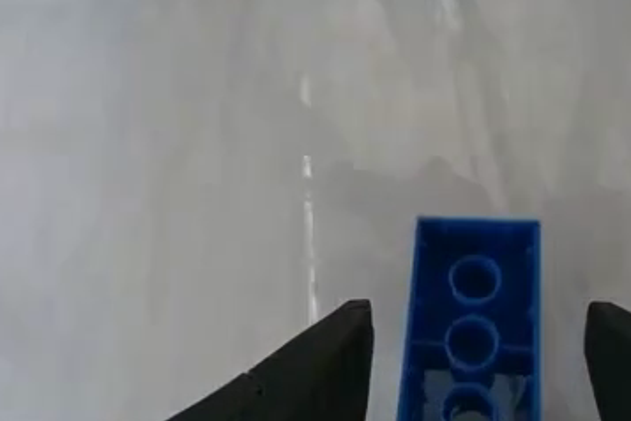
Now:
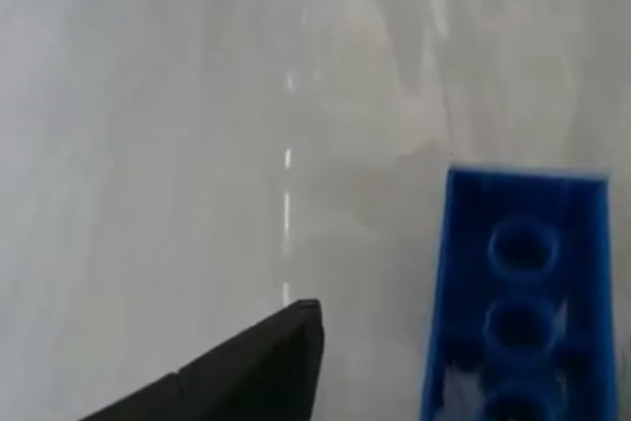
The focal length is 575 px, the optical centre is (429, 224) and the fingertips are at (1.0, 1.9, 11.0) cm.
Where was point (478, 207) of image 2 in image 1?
[440, 247]
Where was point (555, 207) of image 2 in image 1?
[500, 245]
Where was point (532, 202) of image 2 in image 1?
[482, 242]
